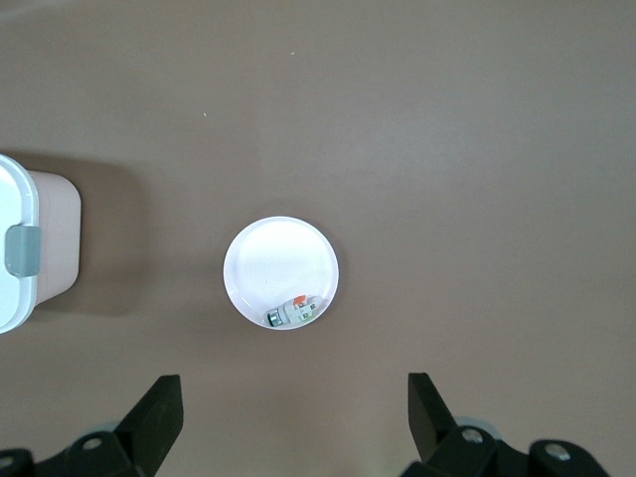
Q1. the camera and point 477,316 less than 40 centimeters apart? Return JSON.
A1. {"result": false}

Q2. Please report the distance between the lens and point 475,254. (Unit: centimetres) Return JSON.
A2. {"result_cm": 62.2}

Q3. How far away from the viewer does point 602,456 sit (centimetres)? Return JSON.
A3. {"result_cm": 65.5}

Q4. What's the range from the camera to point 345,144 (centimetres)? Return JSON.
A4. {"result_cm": 60.9}

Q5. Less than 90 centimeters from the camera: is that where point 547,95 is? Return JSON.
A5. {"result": true}

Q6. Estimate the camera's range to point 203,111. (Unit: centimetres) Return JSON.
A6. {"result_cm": 60.9}

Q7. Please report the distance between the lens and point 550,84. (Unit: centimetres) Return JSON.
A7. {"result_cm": 58.9}

